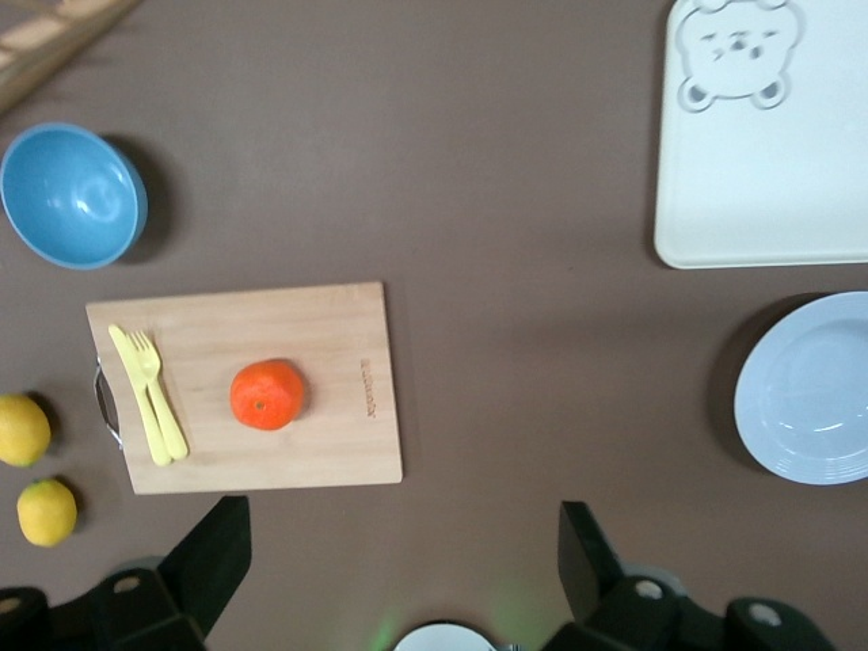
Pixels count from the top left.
Prompt: Set the gripper width for the orange at (266, 392): how wide is it? Roughly is fine. Tell me briefly.
Response: Probably around 0.07 metres.

Prompt: Checking: how far is the orange at (266, 392) from my camera right now? Roughly is fine. Answer in a sentence.
Response: I'd estimate 0.53 metres.

Prompt: Find the depth of the plate at (803, 380). Roughly is fine. Tell me briefly.
Response: Roughly 0.57 metres from the viewpoint.

Prompt: What's the camera depth reading for the yellow utensil at (160, 455)? Roughly is fine. Tell me briefly.
Response: 0.61 metres or so.

